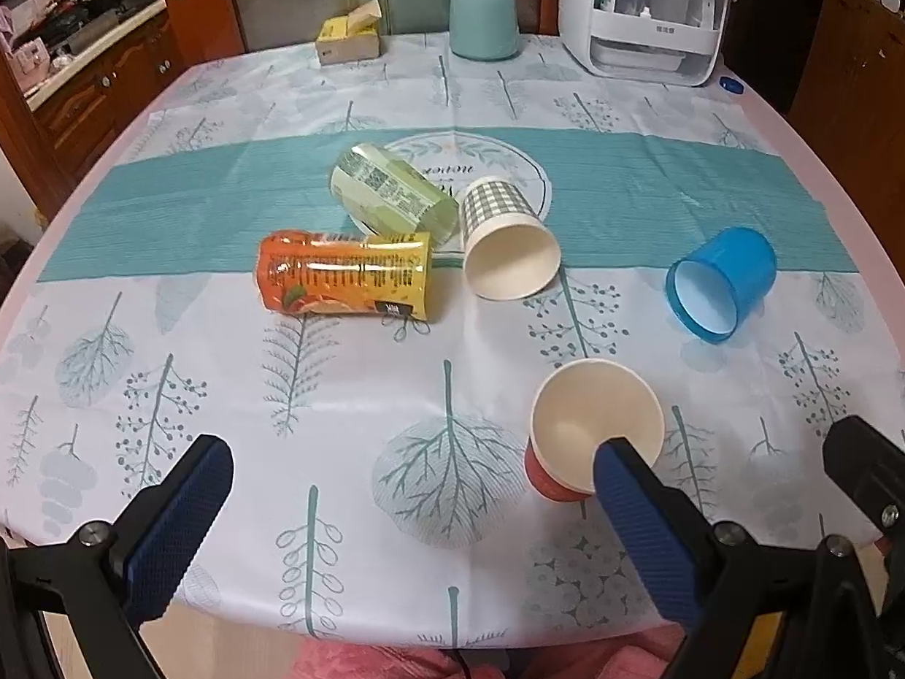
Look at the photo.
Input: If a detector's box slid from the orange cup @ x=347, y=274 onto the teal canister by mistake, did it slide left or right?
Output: right
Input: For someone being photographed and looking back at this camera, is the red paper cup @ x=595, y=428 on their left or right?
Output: left
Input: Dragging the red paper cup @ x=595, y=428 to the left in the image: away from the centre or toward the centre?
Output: toward the centre
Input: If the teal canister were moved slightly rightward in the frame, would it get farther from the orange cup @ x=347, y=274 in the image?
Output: yes
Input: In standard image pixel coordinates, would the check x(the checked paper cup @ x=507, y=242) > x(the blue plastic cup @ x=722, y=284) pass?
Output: no
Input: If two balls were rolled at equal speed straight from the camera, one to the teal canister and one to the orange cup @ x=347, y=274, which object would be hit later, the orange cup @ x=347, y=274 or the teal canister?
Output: the teal canister
